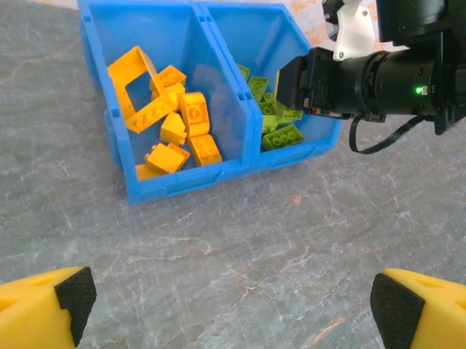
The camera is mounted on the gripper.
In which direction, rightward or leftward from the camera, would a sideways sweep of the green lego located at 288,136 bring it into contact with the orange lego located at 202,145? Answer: leftward
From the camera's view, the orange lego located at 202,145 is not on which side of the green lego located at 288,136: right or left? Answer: right
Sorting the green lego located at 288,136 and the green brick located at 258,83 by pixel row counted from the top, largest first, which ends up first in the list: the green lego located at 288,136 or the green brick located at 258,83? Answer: the green lego
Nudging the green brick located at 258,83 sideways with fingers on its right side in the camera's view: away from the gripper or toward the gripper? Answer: toward the gripper
